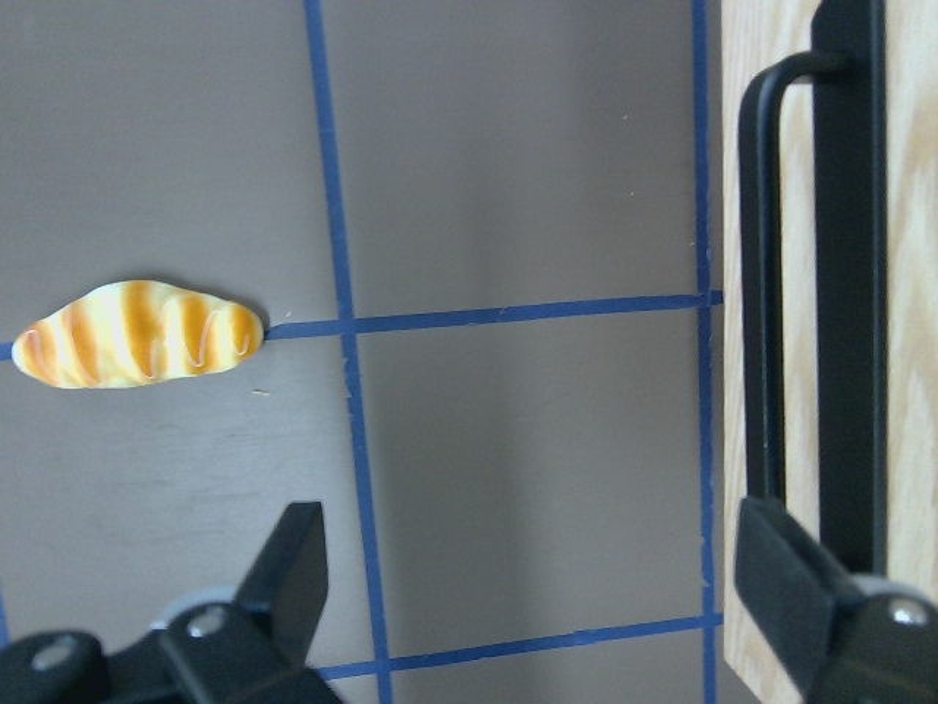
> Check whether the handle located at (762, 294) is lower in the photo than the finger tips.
No.
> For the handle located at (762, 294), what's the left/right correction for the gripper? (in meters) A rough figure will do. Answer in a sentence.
Taken left-right from the claw, the handle located at (762, 294) is located 0.08 m to the right.
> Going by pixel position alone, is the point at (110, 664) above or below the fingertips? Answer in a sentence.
The point at (110, 664) appears below the fingertips in the photo.
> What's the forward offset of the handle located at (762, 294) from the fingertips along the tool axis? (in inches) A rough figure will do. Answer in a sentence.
Along the tool axis, the handle located at (762, 294) sits beyond the tool tip by 3 in.
